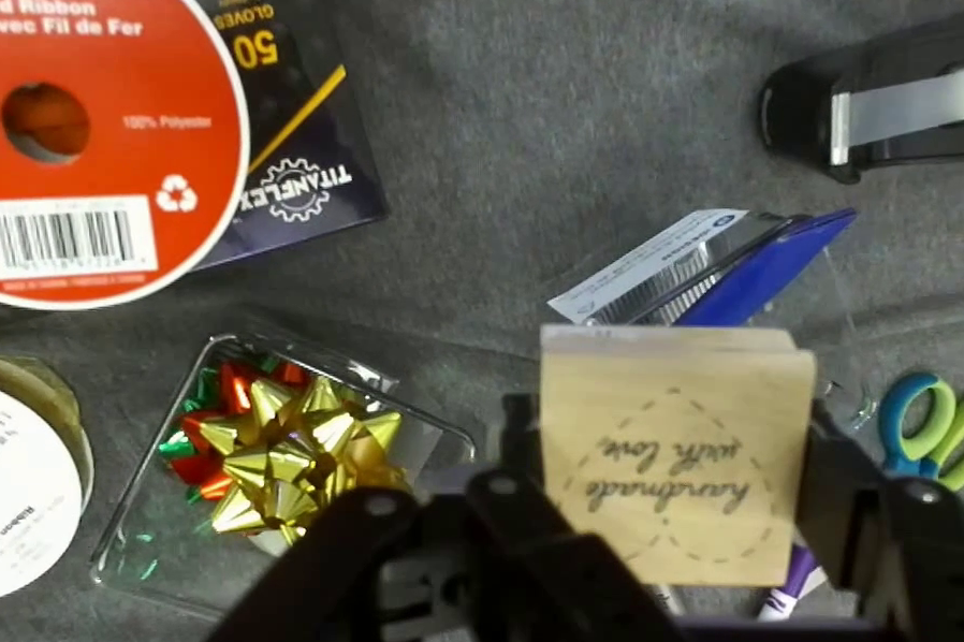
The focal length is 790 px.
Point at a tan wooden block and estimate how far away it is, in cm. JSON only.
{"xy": [677, 399], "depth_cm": 15.9}
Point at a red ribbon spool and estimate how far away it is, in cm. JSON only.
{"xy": [128, 174], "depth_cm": 21.4}
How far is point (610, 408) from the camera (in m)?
0.161
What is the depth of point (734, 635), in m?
0.094
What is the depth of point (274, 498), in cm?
25.5
